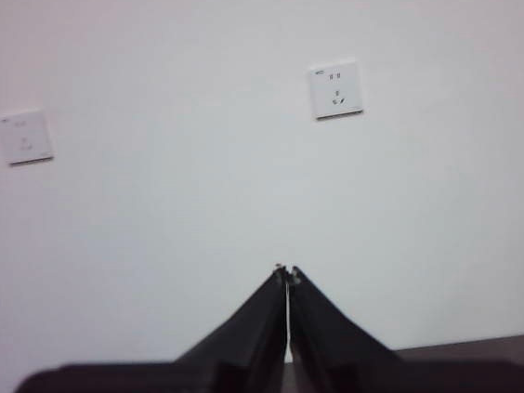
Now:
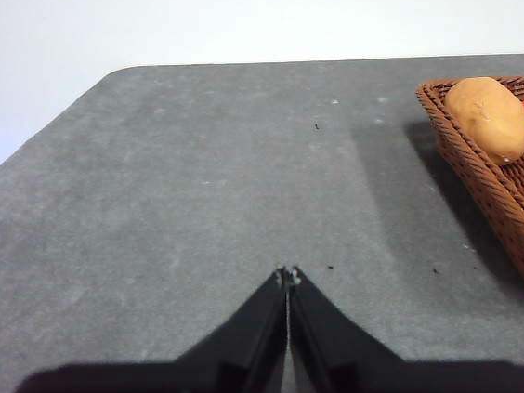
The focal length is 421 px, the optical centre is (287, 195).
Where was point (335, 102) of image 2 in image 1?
out of view
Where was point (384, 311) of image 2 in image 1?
out of view
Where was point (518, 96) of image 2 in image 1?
out of view
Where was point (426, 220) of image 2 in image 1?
out of view
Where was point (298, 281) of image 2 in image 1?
on the gripper
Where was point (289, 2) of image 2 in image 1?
hidden
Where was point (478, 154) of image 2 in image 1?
out of view
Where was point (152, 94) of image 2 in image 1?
out of view
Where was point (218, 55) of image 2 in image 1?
hidden
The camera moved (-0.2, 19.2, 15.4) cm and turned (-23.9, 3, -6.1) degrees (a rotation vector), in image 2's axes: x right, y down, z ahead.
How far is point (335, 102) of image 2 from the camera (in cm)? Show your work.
Same point in image 1: out of view, so can't triangulate
Depth ≈ 56.3 cm
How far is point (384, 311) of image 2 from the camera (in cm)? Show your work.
Same point in image 1: out of view, so can't triangulate
Depth ≈ 26.6 cm
